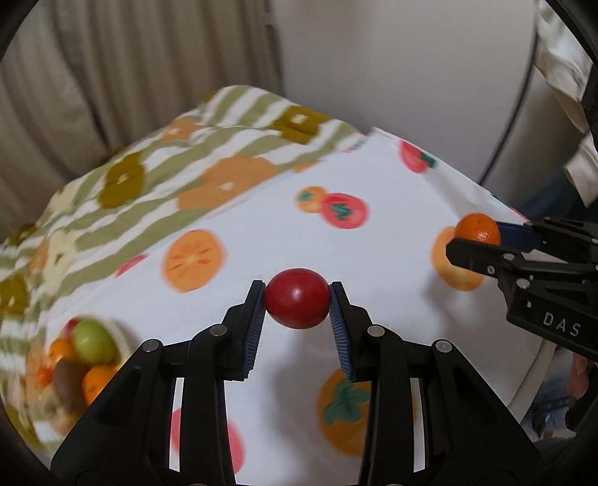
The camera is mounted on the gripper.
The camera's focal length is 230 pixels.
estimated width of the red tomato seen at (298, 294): 3 cm
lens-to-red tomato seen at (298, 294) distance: 10 cm
